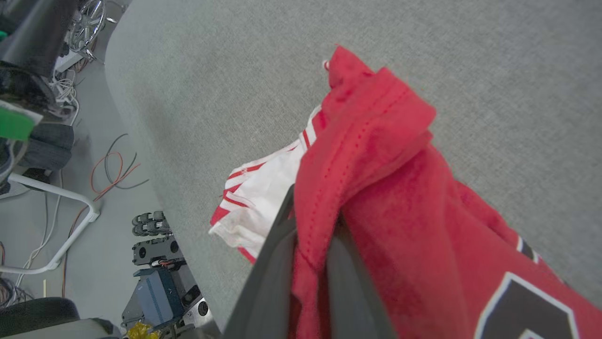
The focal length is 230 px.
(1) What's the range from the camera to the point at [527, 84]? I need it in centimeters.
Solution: 13.3cm
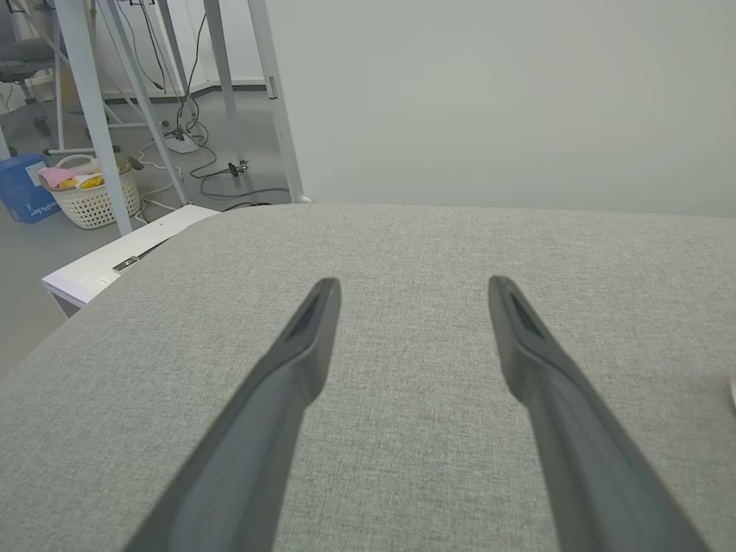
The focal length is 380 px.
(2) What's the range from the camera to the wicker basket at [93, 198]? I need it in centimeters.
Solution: 124.0cm
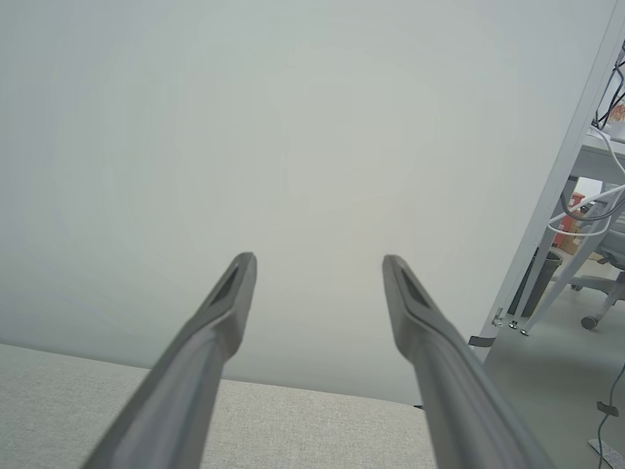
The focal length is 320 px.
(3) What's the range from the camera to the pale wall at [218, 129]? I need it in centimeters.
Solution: 43.9cm
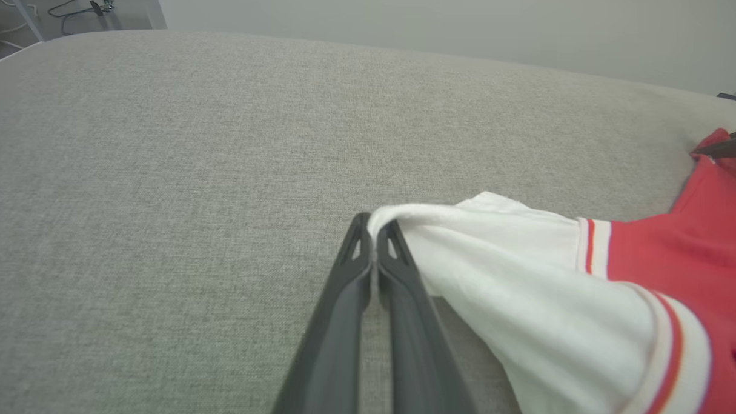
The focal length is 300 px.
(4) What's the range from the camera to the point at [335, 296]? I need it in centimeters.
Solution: 7.0cm
